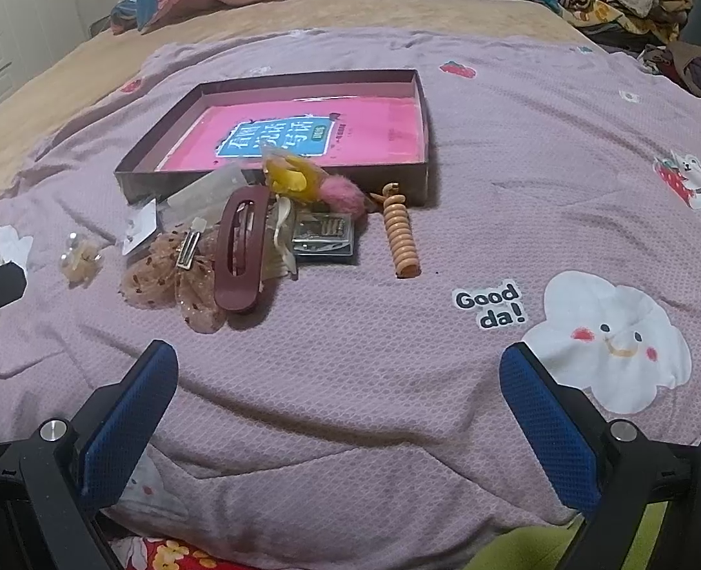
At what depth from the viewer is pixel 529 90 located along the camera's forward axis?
452 millimetres

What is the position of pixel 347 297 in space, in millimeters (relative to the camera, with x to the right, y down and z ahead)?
(-2, 9, 269)

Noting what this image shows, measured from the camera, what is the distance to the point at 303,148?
0.394 metres

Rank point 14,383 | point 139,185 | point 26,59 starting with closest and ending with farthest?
1. point 14,383
2. point 139,185
3. point 26,59

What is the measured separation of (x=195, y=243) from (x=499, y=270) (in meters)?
0.221

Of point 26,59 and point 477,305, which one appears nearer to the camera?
point 477,305

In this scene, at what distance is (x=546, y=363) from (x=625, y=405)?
2.53 inches

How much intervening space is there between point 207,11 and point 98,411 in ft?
5.060

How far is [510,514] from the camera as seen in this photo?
19.5cm

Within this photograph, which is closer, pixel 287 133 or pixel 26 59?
pixel 287 133

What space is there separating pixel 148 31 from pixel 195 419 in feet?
4.928

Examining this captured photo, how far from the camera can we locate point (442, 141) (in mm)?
385

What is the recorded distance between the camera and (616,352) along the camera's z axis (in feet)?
0.715

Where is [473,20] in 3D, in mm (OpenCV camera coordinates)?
(302, -618, 758)

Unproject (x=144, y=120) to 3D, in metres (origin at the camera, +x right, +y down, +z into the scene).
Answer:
(-0.299, -0.230, 0.479)

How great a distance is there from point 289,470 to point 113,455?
16.6 cm

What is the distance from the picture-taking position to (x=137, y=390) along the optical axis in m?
0.089

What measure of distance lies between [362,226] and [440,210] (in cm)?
6.7

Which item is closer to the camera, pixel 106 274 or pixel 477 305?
pixel 477 305

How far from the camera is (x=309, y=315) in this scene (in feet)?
0.862

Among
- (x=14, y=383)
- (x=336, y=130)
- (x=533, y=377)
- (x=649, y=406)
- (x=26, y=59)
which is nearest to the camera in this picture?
(x=533, y=377)

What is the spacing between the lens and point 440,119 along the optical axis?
41.4 centimetres

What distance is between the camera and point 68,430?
0.065 m
